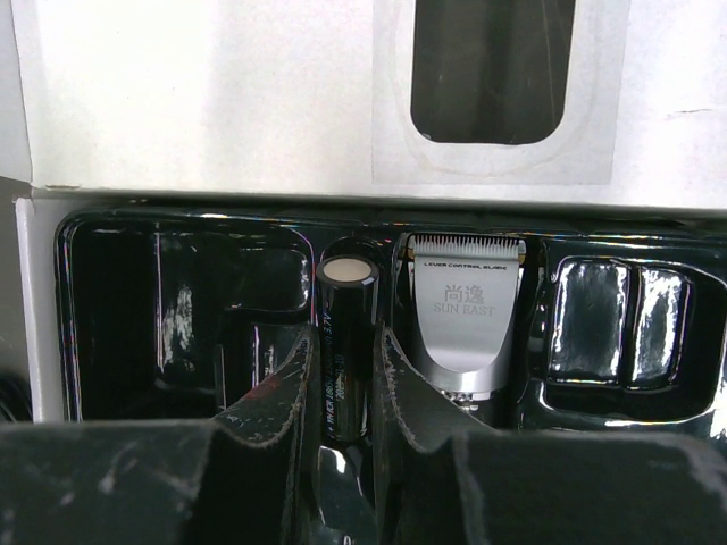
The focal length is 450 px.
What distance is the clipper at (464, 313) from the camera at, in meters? 0.162 m
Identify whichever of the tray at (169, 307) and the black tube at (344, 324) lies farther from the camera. The tray
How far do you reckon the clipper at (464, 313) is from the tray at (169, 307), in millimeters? 144 mm
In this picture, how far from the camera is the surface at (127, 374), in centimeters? 20.9 cm
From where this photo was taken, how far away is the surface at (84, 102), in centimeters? 15.3 cm
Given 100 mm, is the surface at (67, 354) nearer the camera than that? No
